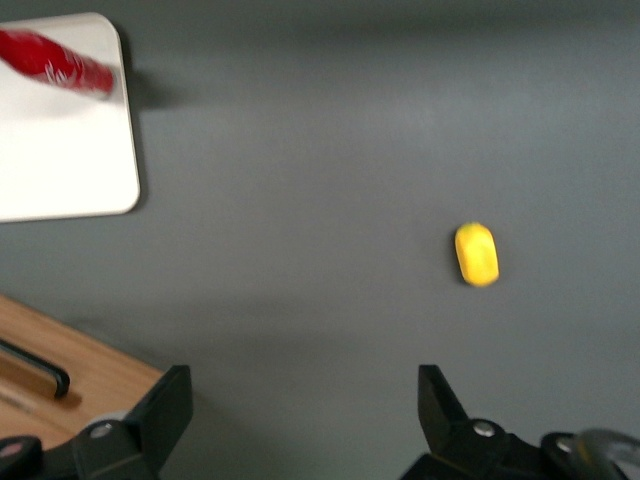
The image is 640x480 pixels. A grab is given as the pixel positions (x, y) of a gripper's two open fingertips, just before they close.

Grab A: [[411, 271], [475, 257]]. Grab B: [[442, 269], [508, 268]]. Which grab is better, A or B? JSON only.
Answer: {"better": "B", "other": "finger_hits_object"}

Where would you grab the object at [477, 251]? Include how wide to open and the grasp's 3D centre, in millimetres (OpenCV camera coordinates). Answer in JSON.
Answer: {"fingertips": [[447, 258], [497, 244]], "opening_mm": 68, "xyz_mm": [198, 15, 514]}

